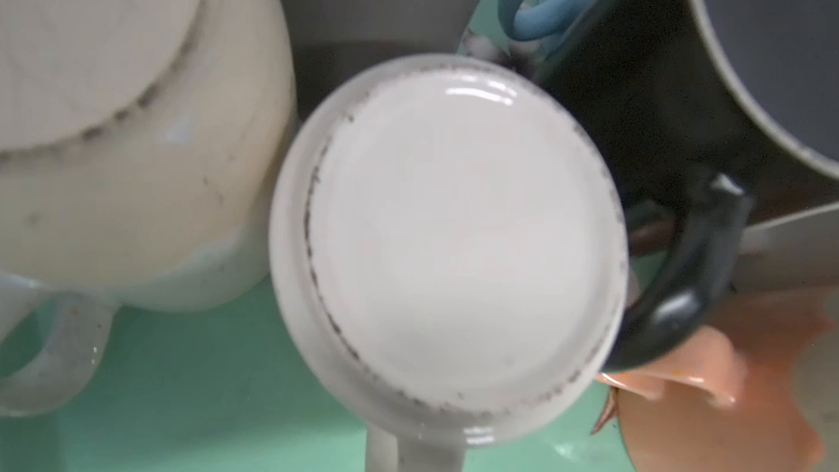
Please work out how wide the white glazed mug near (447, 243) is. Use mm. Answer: 75 millimeters.
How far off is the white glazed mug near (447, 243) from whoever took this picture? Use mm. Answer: 78 millimeters.
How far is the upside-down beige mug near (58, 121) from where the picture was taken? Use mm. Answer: 58 millimeters.
